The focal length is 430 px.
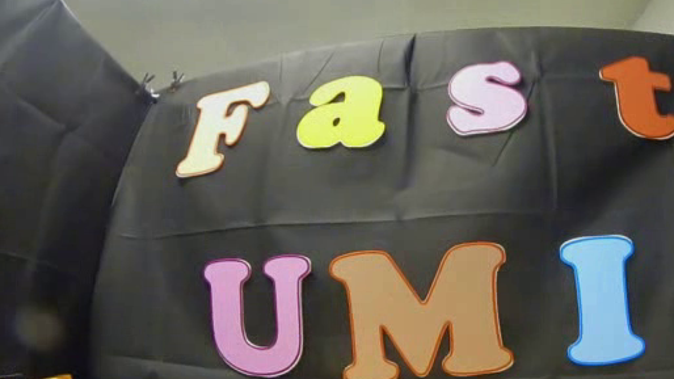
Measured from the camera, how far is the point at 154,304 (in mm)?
971

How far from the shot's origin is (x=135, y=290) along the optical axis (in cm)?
99.2

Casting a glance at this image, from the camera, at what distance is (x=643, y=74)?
886mm

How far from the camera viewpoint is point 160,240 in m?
1.052

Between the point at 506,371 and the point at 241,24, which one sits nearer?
the point at 506,371

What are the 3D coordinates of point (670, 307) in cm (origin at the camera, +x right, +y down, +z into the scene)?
(59.4, 21.5, 57.8)

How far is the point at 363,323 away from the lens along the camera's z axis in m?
0.768

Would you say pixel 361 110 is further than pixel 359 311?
Yes

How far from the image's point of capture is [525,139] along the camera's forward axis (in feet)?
2.808

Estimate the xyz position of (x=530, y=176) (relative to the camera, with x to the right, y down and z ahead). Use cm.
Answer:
(37.8, -4.2, 80.2)

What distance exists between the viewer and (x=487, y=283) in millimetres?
723

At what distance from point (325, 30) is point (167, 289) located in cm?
197.5

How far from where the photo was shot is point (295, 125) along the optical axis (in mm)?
1117

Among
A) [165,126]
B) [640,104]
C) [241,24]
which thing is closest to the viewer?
[640,104]

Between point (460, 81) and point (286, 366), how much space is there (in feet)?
2.714

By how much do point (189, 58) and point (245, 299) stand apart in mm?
2251

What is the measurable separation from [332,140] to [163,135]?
0.641 metres

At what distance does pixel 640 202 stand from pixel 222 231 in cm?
92.7

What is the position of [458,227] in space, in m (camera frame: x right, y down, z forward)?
(0.229, 0.079, 0.791)

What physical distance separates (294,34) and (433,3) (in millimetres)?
803

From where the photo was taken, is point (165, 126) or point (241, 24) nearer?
point (165, 126)

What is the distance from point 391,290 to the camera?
777 millimetres

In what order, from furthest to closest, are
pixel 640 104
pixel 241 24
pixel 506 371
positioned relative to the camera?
pixel 241 24 → pixel 640 104 → pixel 506 371
